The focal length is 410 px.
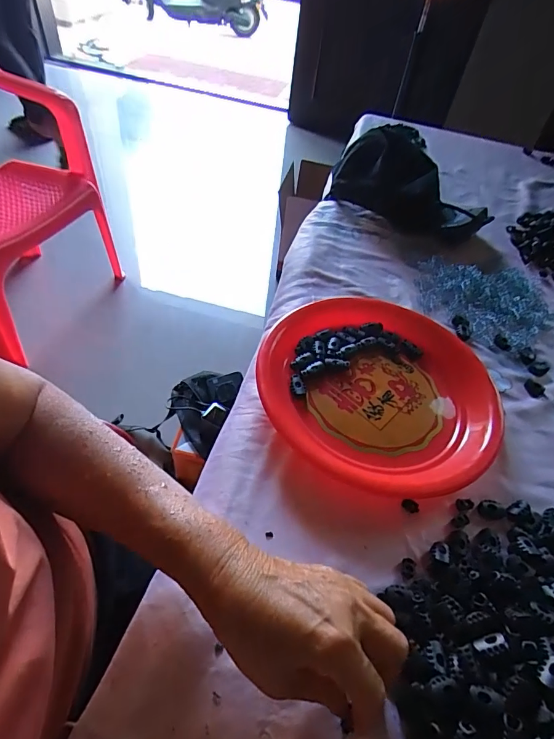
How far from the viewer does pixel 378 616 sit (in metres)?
0.273

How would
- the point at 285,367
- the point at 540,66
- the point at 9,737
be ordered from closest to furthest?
the point at 9,737 → the point at 285,367 → the point at 540,66

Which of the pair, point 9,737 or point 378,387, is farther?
point 378,387

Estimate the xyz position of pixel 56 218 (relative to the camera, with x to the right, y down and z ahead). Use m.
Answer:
(-0.503, -0.344, 0.945)

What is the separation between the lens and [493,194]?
82.2 centimetres

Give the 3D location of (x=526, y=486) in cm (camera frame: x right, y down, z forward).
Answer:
(24.8, 11.6, 41.1)

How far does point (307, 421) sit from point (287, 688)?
0.718 feet

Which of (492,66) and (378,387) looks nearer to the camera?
(378,387)

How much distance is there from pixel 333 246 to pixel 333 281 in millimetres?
78

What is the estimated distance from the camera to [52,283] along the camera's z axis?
156.9 cm

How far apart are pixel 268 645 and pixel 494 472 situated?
0.938 feet

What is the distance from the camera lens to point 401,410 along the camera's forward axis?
1.469 ft

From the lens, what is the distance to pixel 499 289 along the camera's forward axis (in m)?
0.585

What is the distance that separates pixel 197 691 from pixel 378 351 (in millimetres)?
366

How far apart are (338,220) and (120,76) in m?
2.318

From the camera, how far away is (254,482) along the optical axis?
383 millimetres

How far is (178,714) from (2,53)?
2.102 m

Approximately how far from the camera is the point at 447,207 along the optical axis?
25.91 inches

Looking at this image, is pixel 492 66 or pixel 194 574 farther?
pixel 492 66

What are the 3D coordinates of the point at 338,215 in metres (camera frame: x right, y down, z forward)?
(0.102, -0.257, 0.689)

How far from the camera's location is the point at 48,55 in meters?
2.177

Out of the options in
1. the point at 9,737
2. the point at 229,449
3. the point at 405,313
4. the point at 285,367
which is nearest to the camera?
the point at 9,737

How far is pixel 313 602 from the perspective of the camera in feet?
0.847
